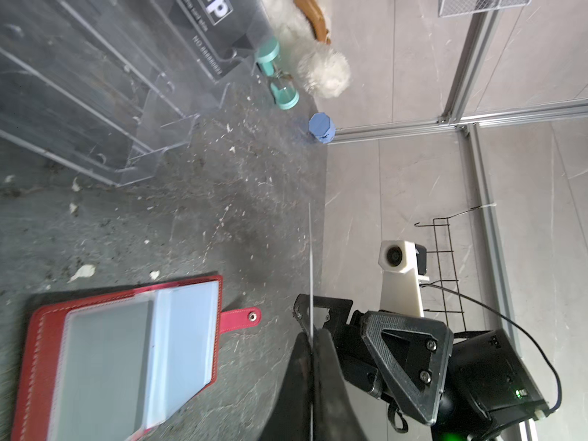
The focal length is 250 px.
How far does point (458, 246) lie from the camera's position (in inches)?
26.64

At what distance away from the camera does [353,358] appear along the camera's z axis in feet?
0.78

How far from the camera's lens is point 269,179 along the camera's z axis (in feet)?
1.38

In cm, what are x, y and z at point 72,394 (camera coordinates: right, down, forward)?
(-12.7, 9.4, 15.8)

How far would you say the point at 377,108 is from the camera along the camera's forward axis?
30.05 inches

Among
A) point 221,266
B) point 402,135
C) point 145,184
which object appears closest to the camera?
point 145,184

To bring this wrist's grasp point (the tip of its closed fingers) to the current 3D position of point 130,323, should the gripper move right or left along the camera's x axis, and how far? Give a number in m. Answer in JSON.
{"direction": "left", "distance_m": 0.122}

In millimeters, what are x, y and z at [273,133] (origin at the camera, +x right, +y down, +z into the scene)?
(-35, -144, 437)

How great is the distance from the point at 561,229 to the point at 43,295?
962 millimetres

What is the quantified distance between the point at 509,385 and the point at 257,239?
0.32 metres

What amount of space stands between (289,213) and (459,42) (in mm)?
553

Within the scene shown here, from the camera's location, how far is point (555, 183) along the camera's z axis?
2.067ft

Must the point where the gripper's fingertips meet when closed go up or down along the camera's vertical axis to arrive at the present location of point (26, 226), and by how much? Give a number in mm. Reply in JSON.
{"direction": "up", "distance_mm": 44}

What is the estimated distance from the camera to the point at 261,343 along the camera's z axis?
0.39 m

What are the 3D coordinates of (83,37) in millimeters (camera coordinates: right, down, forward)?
(-137, -112, 168)

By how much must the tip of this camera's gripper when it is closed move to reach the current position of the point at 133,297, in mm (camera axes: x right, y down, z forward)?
(-122, 5, 95)

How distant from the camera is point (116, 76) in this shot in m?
0.19

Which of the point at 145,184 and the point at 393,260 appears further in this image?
the point at 393,260

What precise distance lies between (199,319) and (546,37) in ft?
2.81

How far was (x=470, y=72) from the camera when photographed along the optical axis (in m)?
0.57

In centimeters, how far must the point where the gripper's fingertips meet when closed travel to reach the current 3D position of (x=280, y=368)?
41.0

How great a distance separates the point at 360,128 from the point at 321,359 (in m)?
0.88

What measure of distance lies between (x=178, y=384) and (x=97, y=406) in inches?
2.70

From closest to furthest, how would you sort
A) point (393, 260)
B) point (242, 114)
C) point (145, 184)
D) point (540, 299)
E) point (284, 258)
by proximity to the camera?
point (145, 184), point (393, 260), point (242, 114), point (284, 258), point (540, 299)

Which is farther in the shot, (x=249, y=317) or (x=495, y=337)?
(x=249, y=317)

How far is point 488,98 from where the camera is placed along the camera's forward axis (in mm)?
673

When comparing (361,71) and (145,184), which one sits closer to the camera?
(145,184)
